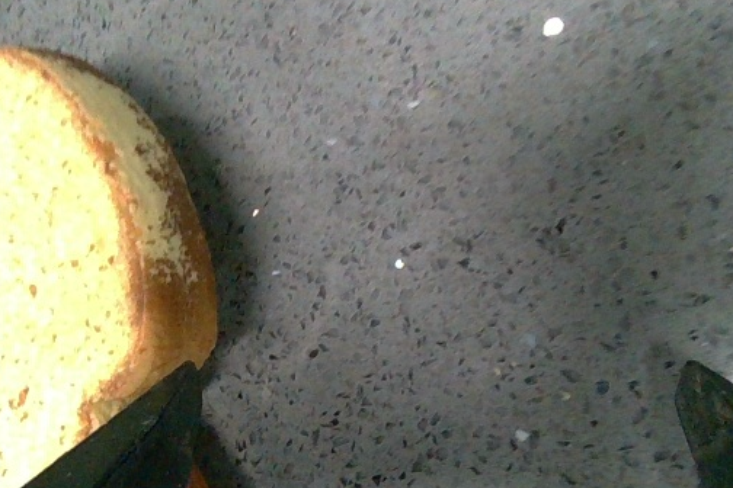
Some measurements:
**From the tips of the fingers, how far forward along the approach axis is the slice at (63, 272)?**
around 1.2 in

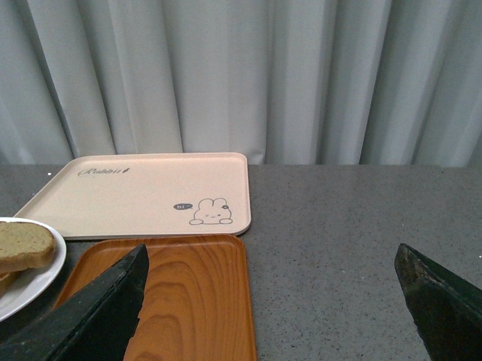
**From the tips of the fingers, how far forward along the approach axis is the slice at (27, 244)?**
around 7.8 in

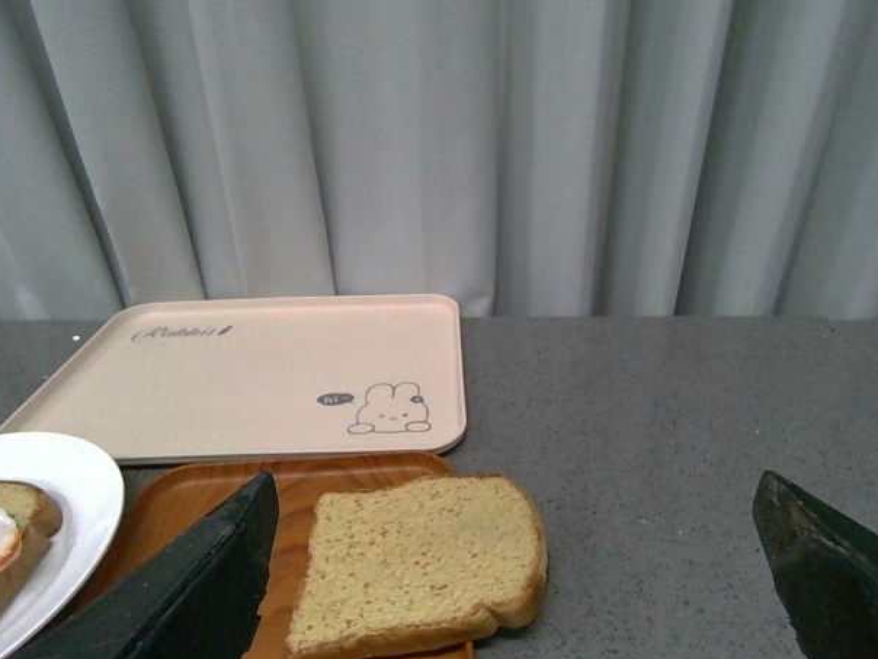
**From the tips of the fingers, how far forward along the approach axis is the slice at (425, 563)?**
around 5.9 in

